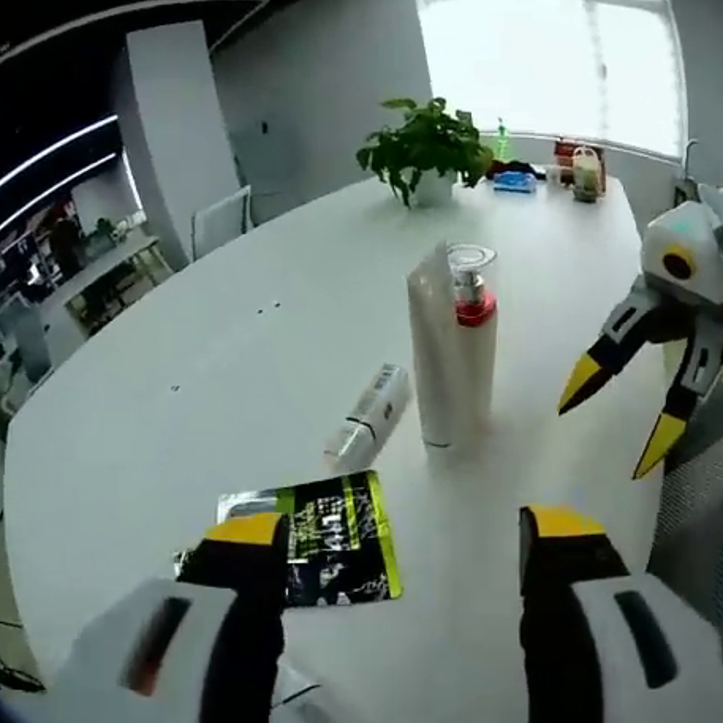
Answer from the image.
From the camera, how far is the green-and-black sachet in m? It's about 0.242 m away.
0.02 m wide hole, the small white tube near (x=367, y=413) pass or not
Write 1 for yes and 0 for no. 0
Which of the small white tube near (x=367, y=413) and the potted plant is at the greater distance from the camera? The potted plant, by depth.
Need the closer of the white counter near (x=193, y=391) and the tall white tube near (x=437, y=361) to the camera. That's the tall white tube.
